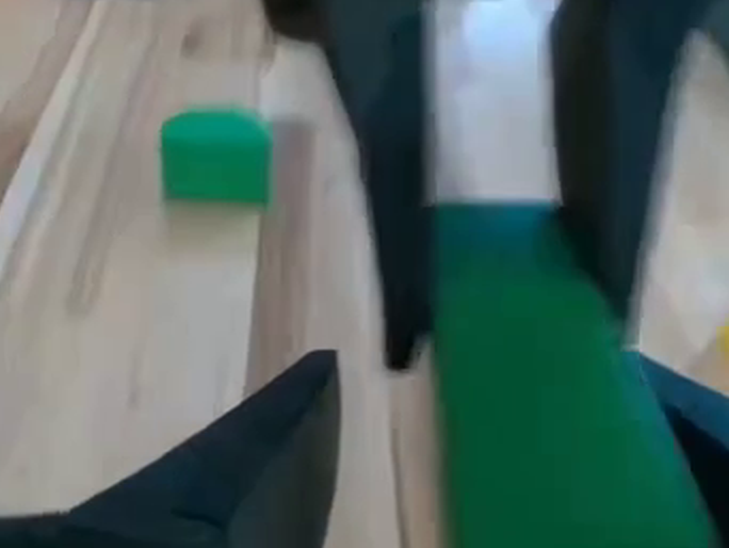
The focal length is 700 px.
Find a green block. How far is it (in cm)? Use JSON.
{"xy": [582, 527], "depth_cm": 6.4}
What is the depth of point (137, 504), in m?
0.061
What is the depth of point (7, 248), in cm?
22.5
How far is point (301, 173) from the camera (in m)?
0.280
